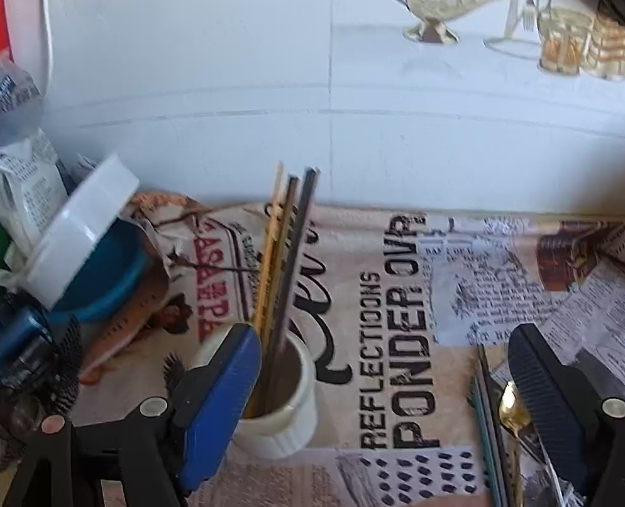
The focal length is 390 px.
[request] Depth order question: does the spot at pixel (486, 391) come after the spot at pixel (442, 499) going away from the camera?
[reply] yep
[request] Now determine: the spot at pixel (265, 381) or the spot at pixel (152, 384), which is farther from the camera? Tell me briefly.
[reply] Farther: the spot at pixel (152, 384)
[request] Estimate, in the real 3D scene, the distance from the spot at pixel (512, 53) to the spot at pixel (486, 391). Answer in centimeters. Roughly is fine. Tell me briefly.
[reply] Best guess: 33 cm.
